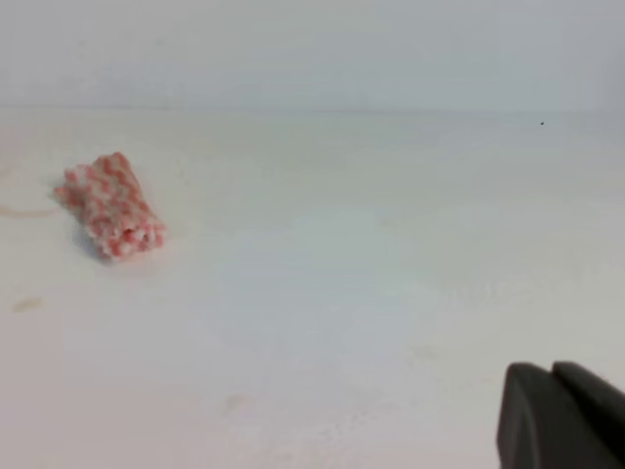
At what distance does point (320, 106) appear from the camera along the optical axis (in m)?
0.645

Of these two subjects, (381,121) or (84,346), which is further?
(381,121)

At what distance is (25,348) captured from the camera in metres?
0.348

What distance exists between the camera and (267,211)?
0.477 metres

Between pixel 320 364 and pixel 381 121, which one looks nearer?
pixel 320 364

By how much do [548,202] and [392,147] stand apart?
15.2cm

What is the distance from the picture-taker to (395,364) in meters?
0.361

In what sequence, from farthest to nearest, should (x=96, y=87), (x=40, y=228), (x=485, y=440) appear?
1. (x=96, y=87)
2. (x=40, y=228)
3. (x=485, y=440)

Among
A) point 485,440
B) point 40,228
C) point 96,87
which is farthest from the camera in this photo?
point 96,87

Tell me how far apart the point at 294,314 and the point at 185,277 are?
0.081m

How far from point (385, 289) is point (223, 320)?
4.53 inches

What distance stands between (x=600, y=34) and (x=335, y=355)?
494 mm

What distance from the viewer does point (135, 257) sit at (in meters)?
0.418

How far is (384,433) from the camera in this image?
322 mm

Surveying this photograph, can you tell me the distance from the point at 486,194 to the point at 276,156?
19.1 cm

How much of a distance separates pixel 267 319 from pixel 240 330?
0.020 m

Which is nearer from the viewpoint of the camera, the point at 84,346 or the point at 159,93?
the point at 84,346

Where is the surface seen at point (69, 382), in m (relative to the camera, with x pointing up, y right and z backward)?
(-0.072, -0.129, -0.332)

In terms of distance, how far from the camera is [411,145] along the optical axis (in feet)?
1.931

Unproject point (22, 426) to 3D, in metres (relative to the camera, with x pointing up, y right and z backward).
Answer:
(-0.090, -0.144, -0.308)

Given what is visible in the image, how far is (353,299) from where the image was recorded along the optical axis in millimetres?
403

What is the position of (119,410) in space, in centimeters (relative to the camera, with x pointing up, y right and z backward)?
(-8.5, -9.7, -32.0)

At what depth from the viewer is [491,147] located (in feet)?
1.959
